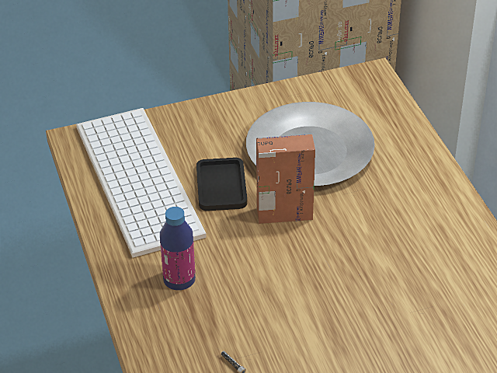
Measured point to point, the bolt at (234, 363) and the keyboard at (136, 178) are 0.4 m apart.
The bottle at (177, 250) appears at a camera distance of 2.0 m.
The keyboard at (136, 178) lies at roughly 2.2 m from the camera.
